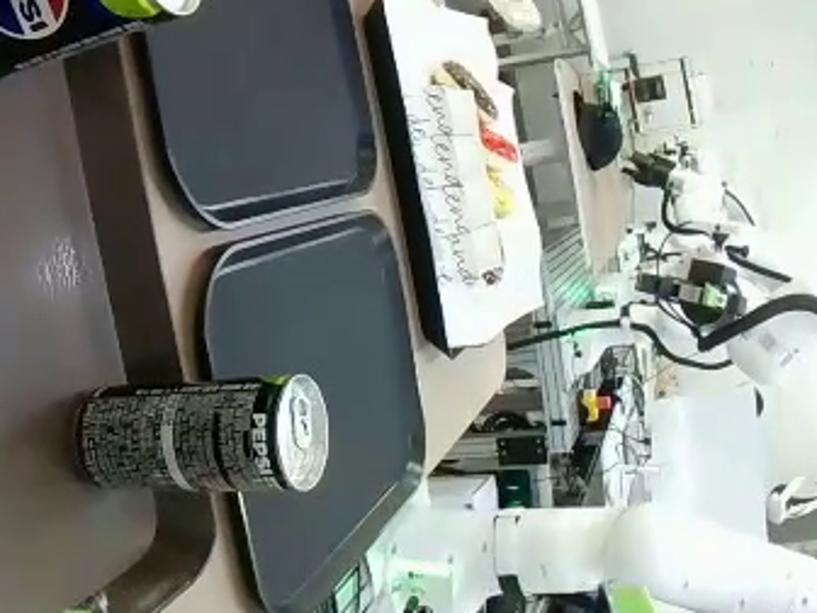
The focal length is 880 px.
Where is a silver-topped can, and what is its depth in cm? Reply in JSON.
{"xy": [217, 434], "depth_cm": 38.0}
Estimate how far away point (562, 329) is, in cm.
284.3
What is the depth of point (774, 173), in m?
4.25
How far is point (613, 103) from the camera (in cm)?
274.7
